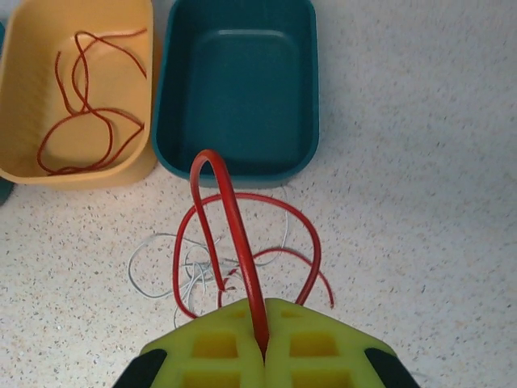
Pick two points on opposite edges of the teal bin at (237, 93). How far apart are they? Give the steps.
Physical size ≈ 16.3 cm
Opposite edges: (157, 94), (317, 94)
Size in pixels = 317 - 157 = 160 px
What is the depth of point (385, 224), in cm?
34.5
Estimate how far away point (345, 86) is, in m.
0.398
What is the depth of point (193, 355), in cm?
6.5
